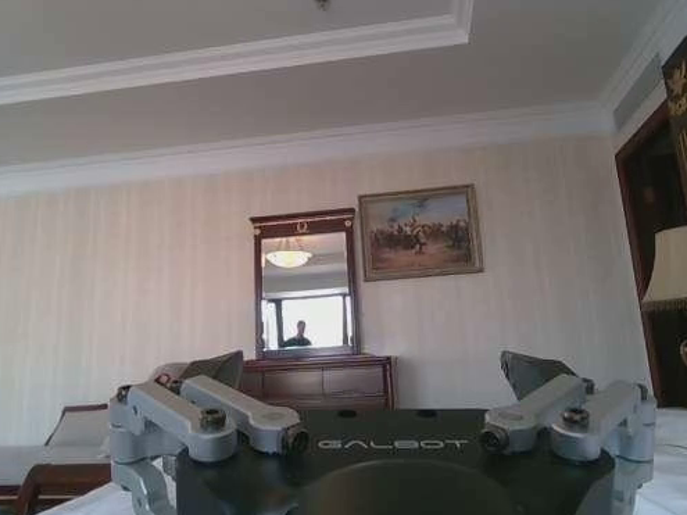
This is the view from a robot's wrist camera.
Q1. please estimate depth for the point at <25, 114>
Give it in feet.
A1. 10.7

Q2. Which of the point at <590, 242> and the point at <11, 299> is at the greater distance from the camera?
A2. point at <11, 299>

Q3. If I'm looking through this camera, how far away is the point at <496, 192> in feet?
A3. 11.7

